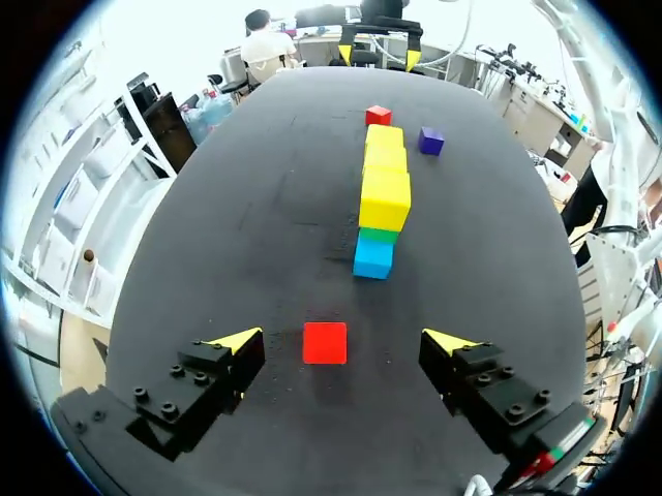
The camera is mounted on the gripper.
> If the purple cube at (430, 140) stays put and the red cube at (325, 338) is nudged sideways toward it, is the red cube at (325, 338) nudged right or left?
right
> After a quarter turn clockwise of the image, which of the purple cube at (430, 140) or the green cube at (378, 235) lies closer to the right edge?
the purple cube
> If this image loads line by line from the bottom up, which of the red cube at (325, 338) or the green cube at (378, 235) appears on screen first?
the red cube
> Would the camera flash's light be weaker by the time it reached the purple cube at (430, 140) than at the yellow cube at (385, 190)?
yes
